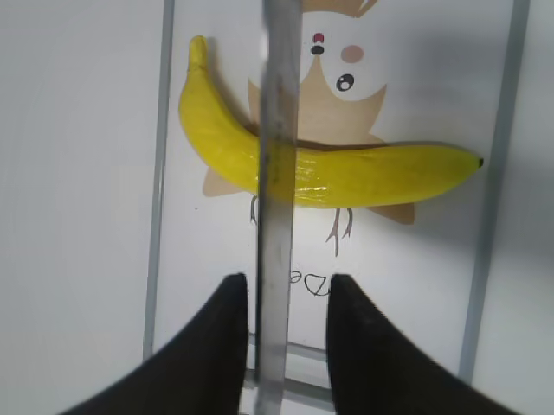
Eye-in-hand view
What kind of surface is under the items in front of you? A white surface with a cartoon animal print
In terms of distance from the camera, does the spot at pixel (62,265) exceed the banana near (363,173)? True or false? True.
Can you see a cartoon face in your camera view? Yes, part of a cartoon face is visible near the top.
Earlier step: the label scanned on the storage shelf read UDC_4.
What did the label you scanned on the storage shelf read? The label on the storage shelf read UDC_4.
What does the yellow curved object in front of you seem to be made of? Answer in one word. Plastic
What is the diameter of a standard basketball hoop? A standard basketball hoop is 18 inches, or about 46 centimetres, in diameter.
